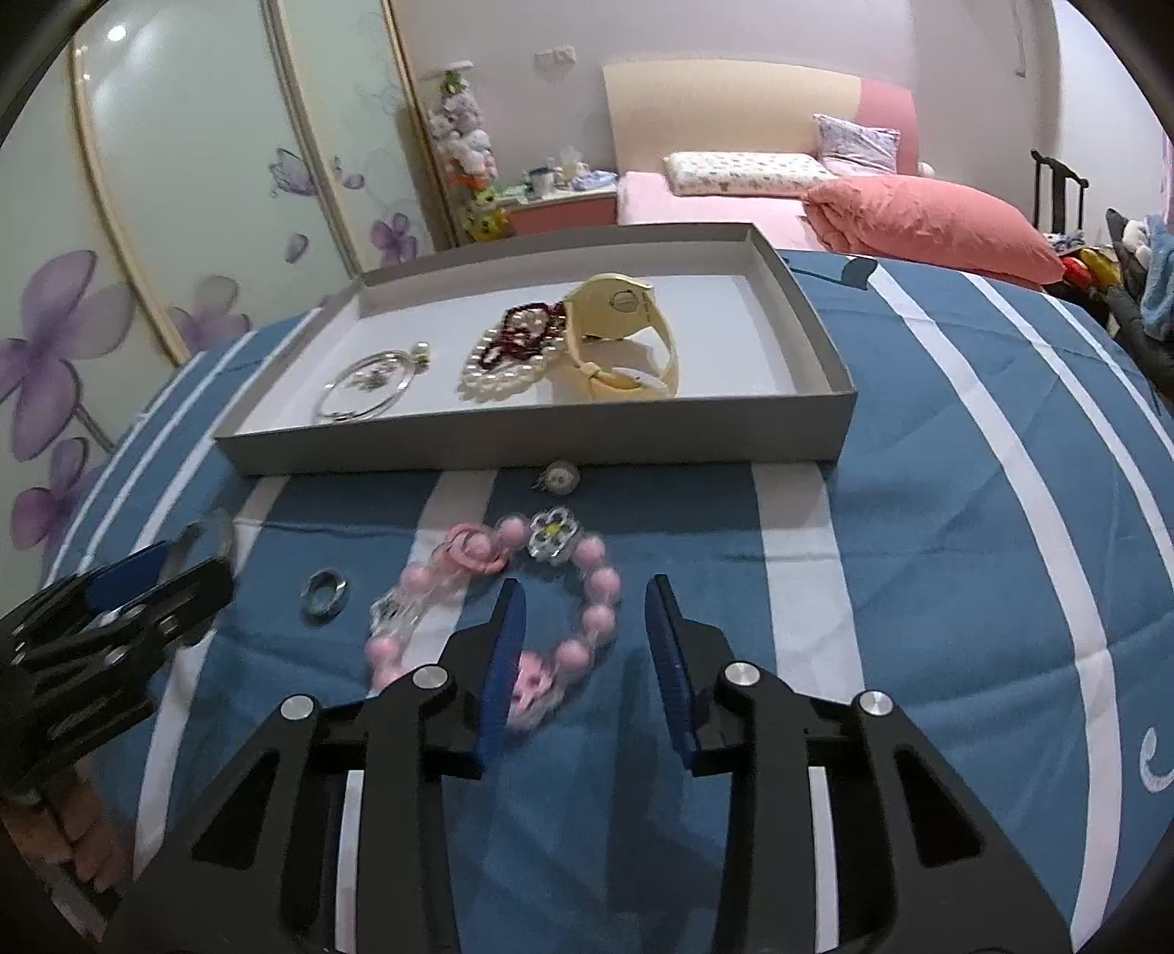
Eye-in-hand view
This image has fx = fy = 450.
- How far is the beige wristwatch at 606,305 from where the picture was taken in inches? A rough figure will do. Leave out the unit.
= 9
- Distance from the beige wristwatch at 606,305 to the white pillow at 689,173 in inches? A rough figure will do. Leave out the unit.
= 63
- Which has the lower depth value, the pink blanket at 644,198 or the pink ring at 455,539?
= pink ring
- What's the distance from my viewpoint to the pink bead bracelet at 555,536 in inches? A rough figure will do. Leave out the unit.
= 6
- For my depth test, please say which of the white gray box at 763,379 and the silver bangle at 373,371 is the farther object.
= silver bangle
